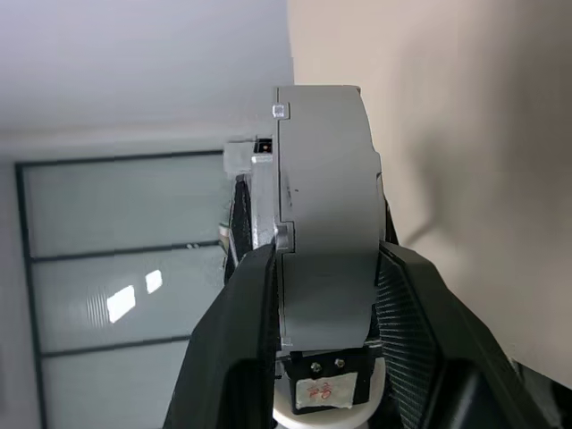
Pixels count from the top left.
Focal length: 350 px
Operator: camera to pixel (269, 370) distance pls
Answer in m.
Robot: roughly 0.064m
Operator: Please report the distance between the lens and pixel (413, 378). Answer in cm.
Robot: roughly 7.0cm
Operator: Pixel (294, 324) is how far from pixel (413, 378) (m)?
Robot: roughly 0.035m
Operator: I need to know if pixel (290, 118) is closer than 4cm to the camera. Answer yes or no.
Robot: no
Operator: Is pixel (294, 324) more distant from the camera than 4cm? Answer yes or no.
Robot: yes
